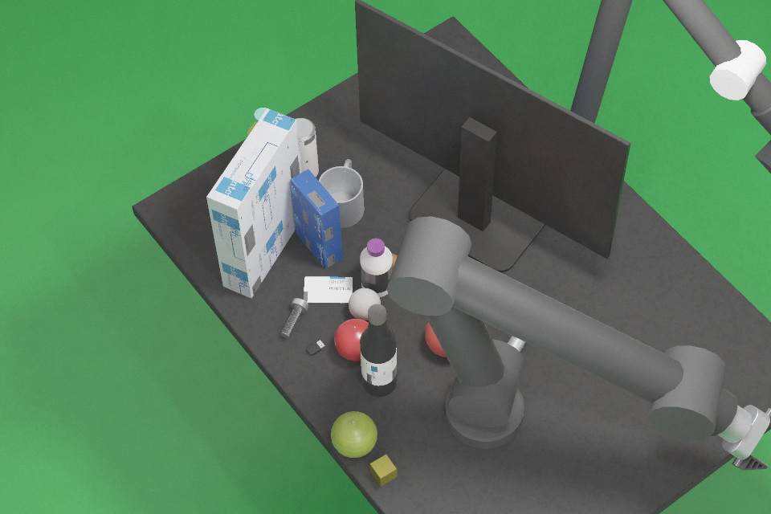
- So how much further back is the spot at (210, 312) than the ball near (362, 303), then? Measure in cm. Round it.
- The gap is 88 centimetres.
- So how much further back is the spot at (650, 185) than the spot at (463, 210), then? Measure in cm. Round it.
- The gap is 93 centimetres.
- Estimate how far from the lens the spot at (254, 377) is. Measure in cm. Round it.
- Maybe 355 centimetres.
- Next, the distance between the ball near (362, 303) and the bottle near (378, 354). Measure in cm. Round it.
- ~18 centimetres
